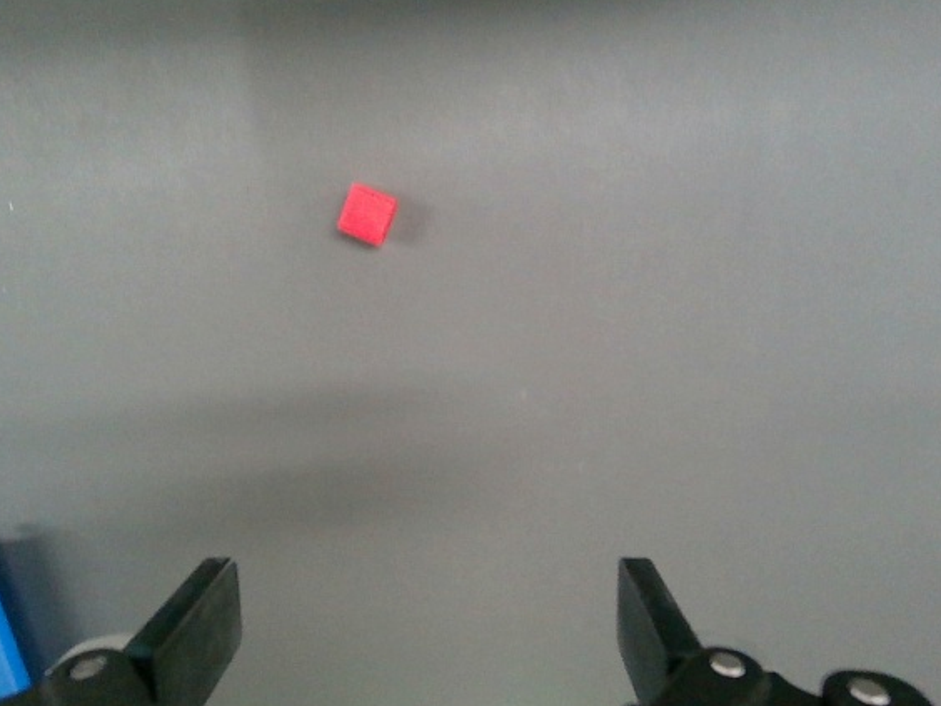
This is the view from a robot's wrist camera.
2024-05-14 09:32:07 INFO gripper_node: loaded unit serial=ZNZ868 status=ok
- For a two-finger grasp, how wide is the red cube at (367, 216)?
- roughly 4.0 cm
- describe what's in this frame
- A small red block sits on a plain grey surface, with two black gripper fingers at the bottom edge and a bit of something blue in the lower left corner.
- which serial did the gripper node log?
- The logged serial is ZNZ868.
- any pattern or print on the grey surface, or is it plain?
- It's plain grey with no print, just soft shadows and a few tiny pale specks.
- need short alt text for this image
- Wrist camera view of a red block on a grey surface beyond an open black gripper.
